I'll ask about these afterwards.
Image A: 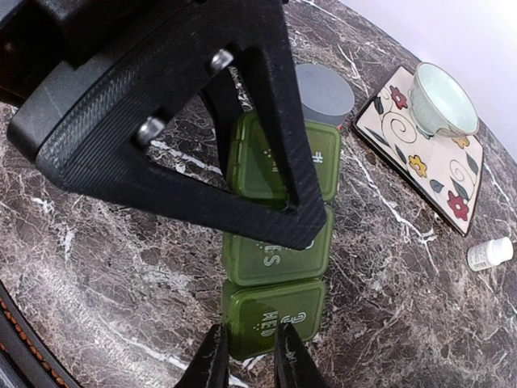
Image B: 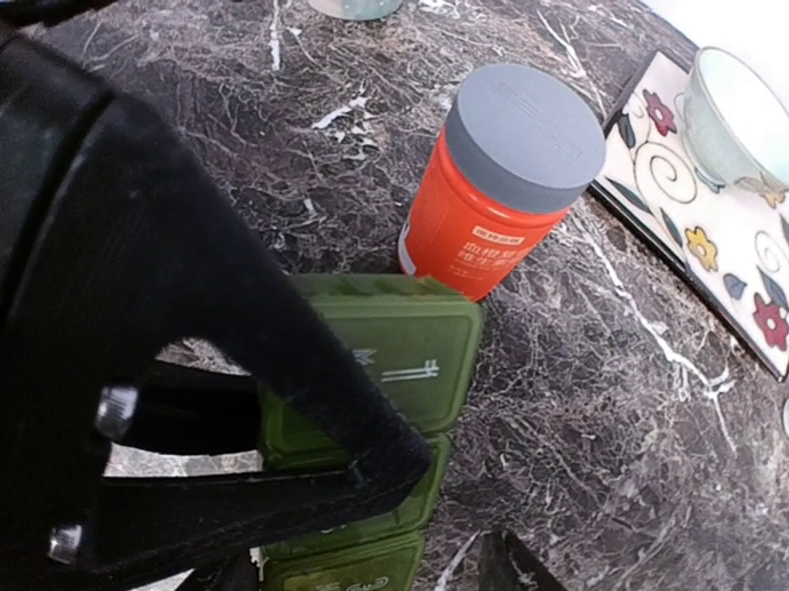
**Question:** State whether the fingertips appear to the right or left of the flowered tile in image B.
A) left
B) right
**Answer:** A)

